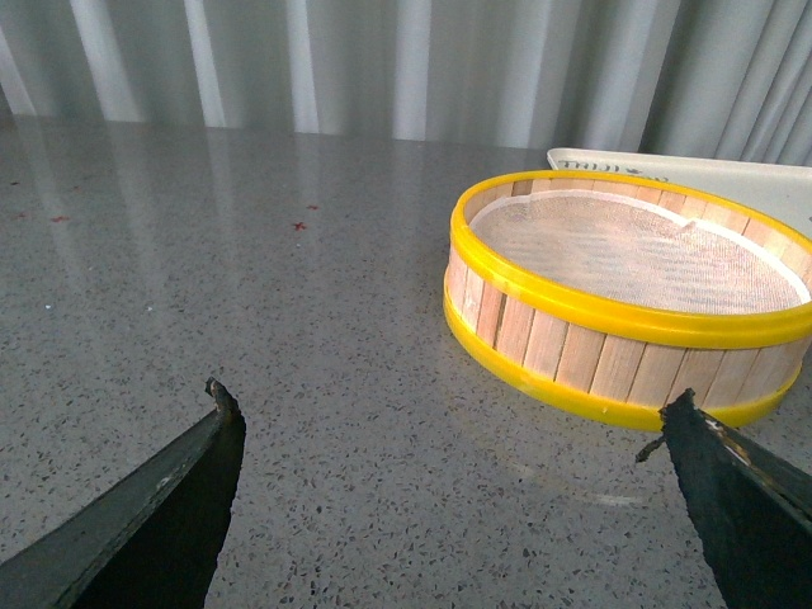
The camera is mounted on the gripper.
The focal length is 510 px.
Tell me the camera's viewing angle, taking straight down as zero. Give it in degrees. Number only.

59

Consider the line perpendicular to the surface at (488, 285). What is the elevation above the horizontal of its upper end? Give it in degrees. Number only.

3

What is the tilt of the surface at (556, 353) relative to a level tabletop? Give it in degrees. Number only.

90

